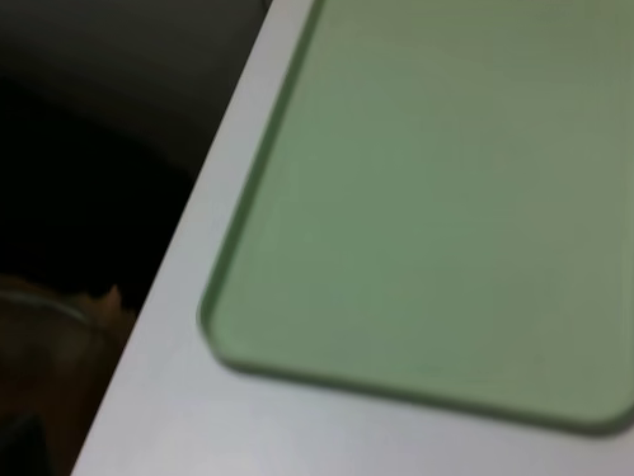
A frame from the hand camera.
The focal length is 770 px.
What is the range offset of the point at [269, 80] behind the point at [506, 278]? Report lengths in cm. Just the number. 11.9
What is the range offset of the point at [257, 84] behind the point at [464, 278]? Report lengths in cm. Just the number. 11.5
What is the range offset of the point at [610, 201] behind the point at [532, 472]? Report lengths in cm. Just the number. 7.0
distance from camera to the tray located at [444, 188]? Report lengths in cm. Just the number. 45.3
distance camera the point at [271, 395]
Report lengths in cm. Just the number. 40.3
I'd like to know the distance between the tray located at [444, 188] and the point at [610, 201]. Report lengths in cm. Just the number. 9.2
